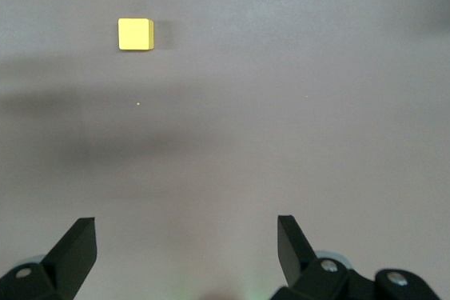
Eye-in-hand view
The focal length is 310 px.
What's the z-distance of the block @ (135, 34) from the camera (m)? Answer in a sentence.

From the viewpoint of this photo, the block @ (135, 34) is 0.50 m away.

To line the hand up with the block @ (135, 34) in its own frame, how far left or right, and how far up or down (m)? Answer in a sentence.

The alignment correction needed for the block @ (135, 34) in the gripper's own frame is 0.10 m left and 0.14 m up.

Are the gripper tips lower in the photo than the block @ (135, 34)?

Yes.

